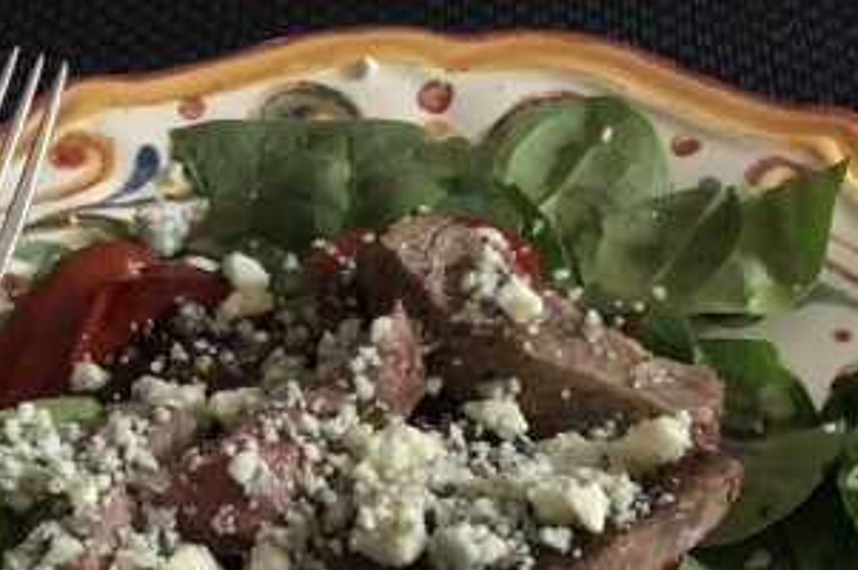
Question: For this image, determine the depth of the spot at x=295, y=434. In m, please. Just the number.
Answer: 0.439

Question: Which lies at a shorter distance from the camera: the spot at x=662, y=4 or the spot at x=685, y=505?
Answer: spot at x=685, y=505

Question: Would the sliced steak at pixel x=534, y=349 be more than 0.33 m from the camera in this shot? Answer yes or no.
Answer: Yes

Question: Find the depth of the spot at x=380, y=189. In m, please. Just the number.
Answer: 0.500

